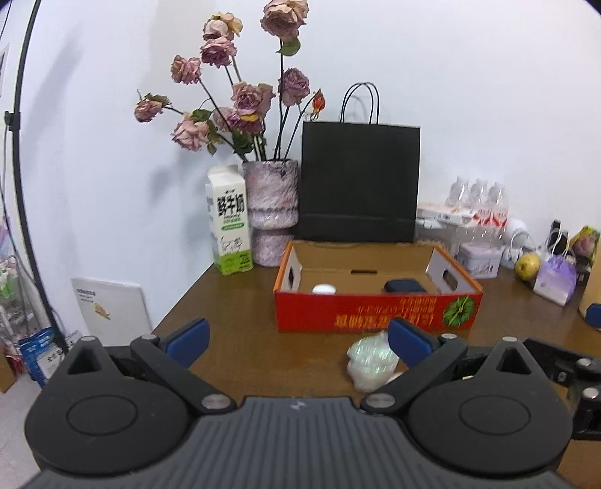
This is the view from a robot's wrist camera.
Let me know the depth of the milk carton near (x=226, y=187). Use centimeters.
About 55.6 cm.

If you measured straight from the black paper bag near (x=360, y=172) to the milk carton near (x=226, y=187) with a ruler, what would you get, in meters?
About 0.280 m.

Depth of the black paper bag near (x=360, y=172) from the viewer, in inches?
About 22.2 in.

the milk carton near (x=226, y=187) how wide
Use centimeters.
About 8.0 cm.

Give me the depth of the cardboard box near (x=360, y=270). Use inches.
About 24.2 in.

